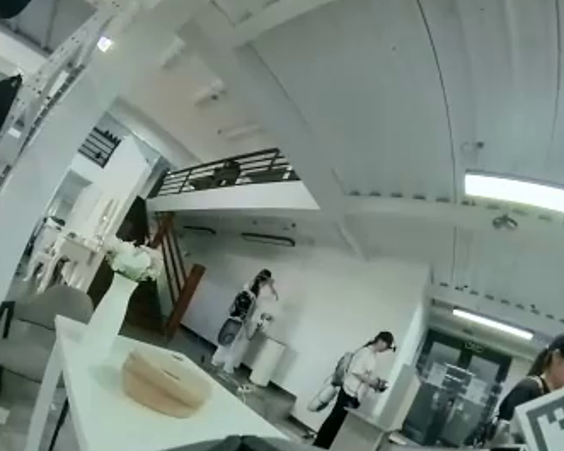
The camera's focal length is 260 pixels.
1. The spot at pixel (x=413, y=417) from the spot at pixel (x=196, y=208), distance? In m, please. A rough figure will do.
approx. 5.9 m
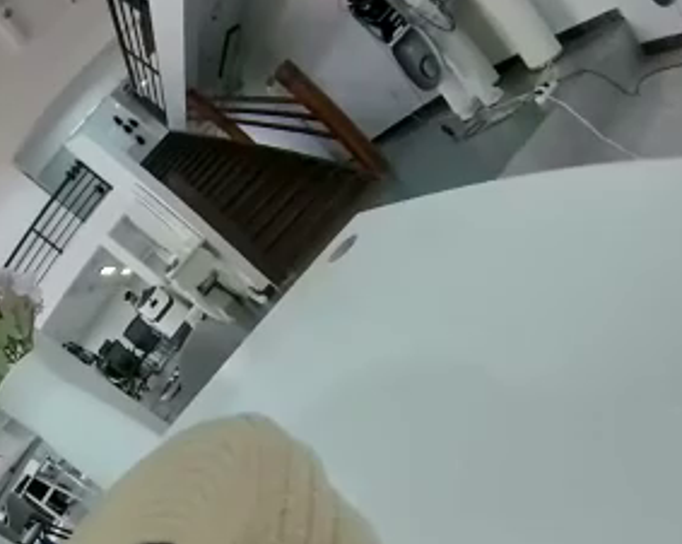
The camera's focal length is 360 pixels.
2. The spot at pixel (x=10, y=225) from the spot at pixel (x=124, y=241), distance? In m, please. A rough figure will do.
approx. 2.0 m
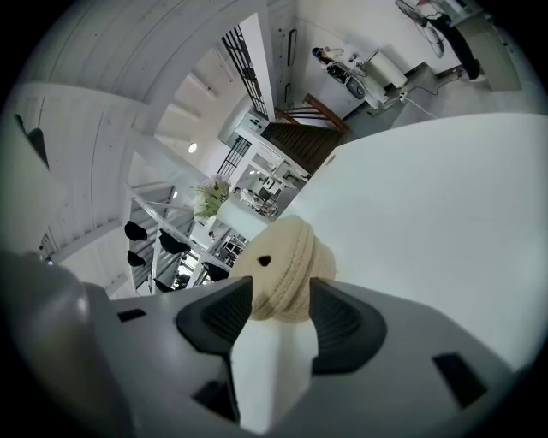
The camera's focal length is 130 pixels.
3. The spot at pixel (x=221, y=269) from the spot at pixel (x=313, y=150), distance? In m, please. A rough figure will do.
approx. 3.3 m
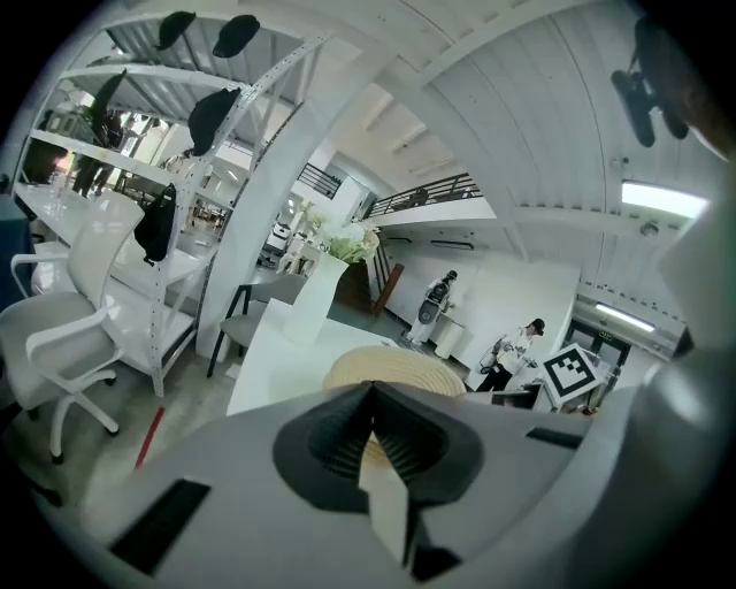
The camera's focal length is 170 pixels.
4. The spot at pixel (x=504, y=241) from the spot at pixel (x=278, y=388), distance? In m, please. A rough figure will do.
approx. 3.9 m
